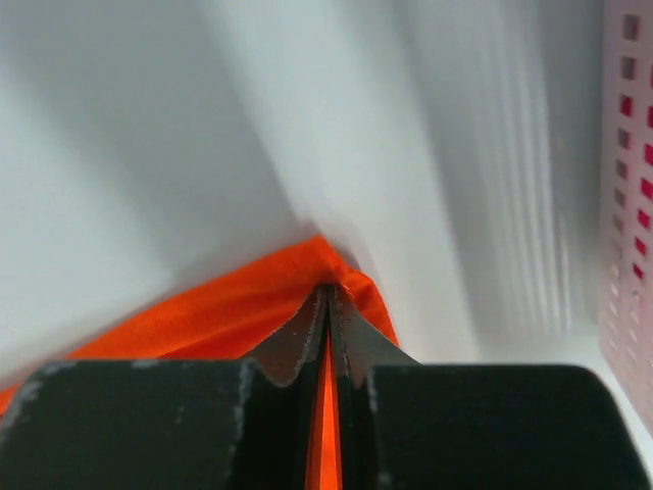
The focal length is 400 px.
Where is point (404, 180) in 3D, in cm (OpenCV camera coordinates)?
(2.5, -2.3, 13.6)

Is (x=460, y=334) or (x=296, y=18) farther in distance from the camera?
(x=460, y=334)

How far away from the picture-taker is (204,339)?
0.476 ft

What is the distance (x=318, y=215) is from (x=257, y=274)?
0.095 ft

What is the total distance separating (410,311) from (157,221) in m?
0.103

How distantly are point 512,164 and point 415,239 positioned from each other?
0.141 ft

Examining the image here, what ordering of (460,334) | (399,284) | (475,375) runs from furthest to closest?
(460,334)
(399,284)
(475,375)

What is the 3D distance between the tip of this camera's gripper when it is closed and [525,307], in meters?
0.093

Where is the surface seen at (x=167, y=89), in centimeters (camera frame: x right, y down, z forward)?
(-4.5, -4.3, 10.9)

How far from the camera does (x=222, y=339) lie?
14.8cm

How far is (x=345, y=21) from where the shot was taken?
109 mm

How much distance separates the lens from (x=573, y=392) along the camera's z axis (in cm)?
3.3

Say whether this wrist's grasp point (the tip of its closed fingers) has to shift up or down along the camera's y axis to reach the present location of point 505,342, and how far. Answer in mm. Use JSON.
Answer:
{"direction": "down", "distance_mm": 28}

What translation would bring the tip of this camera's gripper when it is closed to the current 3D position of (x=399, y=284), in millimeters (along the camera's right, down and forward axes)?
(28, -2, 8)

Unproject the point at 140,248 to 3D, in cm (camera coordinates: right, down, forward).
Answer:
(-6.2, 0.0, 12.9)

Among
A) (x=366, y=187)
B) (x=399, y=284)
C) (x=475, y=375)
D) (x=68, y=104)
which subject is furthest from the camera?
(x=399, y=284)

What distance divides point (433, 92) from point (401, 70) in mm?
12

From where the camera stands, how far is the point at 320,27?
0.108m

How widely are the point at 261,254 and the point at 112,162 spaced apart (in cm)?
5.3

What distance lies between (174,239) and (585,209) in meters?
0.154

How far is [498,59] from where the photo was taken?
0.398 feet

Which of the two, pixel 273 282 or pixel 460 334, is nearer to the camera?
pixel 273 282

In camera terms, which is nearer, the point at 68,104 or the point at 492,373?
the point at 492,373

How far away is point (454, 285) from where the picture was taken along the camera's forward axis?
163mm

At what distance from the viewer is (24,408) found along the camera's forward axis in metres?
0.033

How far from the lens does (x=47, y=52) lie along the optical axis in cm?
10.0

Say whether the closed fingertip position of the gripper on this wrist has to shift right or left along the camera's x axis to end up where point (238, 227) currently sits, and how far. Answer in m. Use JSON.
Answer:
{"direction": "left", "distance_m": 0.030}
